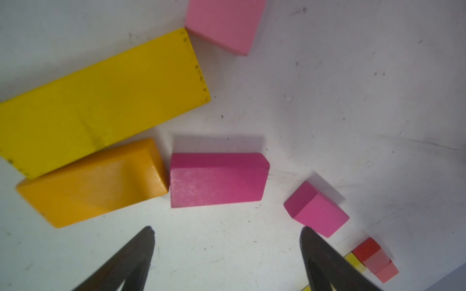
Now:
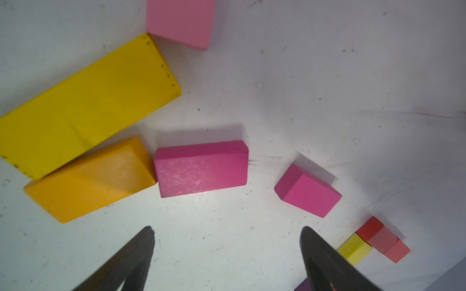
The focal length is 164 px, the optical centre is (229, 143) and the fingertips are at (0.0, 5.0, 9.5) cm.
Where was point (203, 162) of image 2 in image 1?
[221, 174]
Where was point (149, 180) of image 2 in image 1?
[160, 188]
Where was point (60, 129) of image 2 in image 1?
[69, 124]
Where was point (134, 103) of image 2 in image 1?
[158, 105]
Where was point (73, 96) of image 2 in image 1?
[90, 88]
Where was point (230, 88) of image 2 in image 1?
[258, 98]
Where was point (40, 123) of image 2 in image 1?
[46, 114]
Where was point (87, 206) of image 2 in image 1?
[87, 211]
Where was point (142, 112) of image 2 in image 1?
[166, 115]
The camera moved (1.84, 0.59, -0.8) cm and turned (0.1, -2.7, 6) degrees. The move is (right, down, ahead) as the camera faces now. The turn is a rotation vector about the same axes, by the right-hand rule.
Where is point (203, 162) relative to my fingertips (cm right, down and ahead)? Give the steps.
Match in image 1: (221, 174)
Lens distortion: small
Without the rotation = (221, 174) rotated by (-0.1, 2.7, -6) degrees = (232, 175)
Shift in x = 232 − 203 = 29 px
Pixels from centre = 232 − 229 = 3 px
Depth = (focal length × move right − pixels from centre × move ahead) ÷ shift = (164 × 1.84 − 3 × (-0.8)) ÷ 29 = (301.76 − (-2.4)) ÷ 29 = 304.16 ÷ 29 = 10.5 cm
Right of the camera = (x − centre x) × depth ÷ focal length = (203 − 229) × 10.5 ÷ 164 = -1.7 cm
Down from the camera = (y − centre y) × depth ÷ focal length = (162 − 143) × 10.5 ÷ 164 = 1.2 cm
From the fingertips = (right, down, depth) − fingertips = (-1.7, 1.2, 10.5) − (0.0, 5.0, 9.5) = (-1.7, -3.8, 1.0) cm
Between the fingers? no
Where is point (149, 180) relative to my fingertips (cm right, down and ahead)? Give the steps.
Match in image 1: (160, 188)
Lens distortion: small
Without the rotation = (160, 188) rotated by (-0.1, 2.7, -6) degrees = (174, 194)
Shift in x = 174 − 149 = 25 px
Pixels from centre = 174 − 229 = -55 px
Depth = (focal length × move right − pixels from centre × move ahead) ÷ shift = (164 × 1.84 − (-55) × (-0.8)) ÷ 25 = (301.76 − 44) ÷ 25 = 257.76 ÷ 25 = 10.3 cm
Right of the camera = (x − centre x) × depth ÷ focal length = (149 − 229) × 10.3 ÷ 164 = -5.0 cm
Down from the camera = (y − centre y) × depth ÷ focal length = (180 − 143) × 10.3 ÷ 164 = 2.3 cm
From the fingertips = (right, down, depth) − fingertips = (-5.0, 2.3, 10.3) − (0.0, 5.0, 9.5) = (-5.0, -2.7, 0.8) cm
Between the fingers? no
